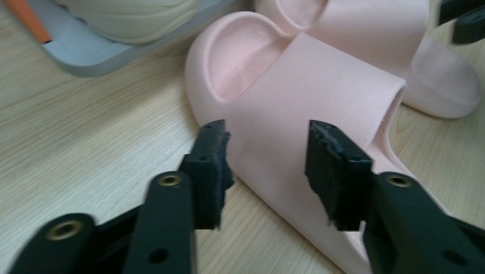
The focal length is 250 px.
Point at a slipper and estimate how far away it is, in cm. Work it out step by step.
Position in the image: (271, 80)
Edges: (262, 198), (332, 47)
Size in the image = sqrt((332 - 262)**2 + (198 - 47)**2) = 166 px
Physical size ~ 10.7 cm
Depth = focal length * physical size / size in the image = 250 * 10.7 / 166 = 16.1 cm
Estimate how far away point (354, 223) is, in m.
0.079
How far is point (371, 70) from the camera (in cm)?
14.3
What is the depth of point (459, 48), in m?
0.344
